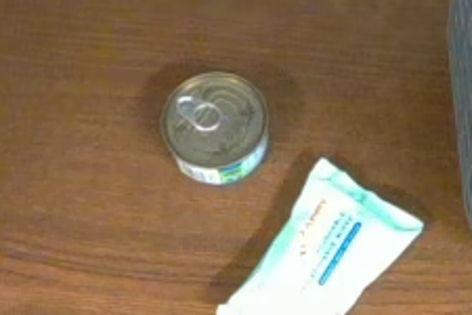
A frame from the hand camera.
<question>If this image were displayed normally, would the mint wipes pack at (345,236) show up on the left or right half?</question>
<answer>right</answer>
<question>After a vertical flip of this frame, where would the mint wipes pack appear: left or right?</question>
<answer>right</answer>
